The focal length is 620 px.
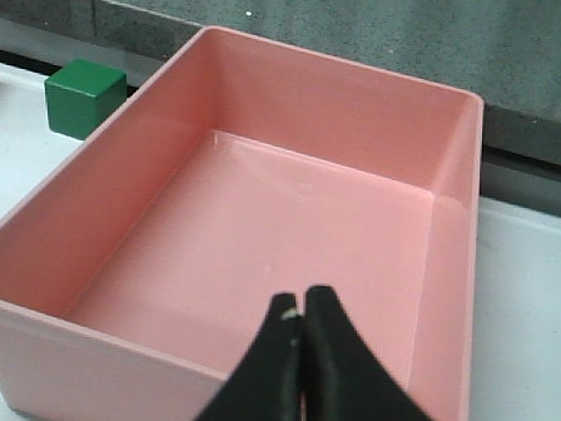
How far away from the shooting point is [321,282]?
17.43 inches

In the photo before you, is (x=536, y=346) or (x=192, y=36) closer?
(x=536, y=346)

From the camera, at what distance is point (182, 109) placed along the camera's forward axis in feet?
1.604

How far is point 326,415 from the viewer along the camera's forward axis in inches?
3.10

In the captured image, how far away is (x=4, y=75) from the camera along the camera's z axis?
1.963ft

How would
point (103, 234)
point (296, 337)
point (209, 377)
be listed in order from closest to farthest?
point (296, 337)
point (209, 377)
point (103, 234)

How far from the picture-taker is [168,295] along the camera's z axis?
0.414m

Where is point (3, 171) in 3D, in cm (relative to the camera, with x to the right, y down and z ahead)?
(-21.9, -3.2, 49.7)

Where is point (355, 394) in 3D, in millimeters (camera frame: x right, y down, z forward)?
(9, 23, 79)

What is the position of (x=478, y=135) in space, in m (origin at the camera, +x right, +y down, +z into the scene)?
(0.145, -0.054, 0.445)

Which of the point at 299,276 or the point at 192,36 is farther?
the point at 192,36

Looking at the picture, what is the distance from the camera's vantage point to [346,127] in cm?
52.8

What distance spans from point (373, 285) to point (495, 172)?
0.178 meters

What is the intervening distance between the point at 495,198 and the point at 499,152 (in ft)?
0.159

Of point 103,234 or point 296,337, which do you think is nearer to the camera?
point 296,337

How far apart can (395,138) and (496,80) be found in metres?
0.106

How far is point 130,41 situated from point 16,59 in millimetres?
136

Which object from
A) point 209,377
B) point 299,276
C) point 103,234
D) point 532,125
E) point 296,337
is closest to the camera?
point 296,337

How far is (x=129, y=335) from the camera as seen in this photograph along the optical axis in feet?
1.272

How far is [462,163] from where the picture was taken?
454mm

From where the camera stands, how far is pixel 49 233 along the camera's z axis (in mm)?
351

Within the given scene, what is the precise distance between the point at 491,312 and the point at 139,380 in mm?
272

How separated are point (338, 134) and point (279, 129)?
0.176ft
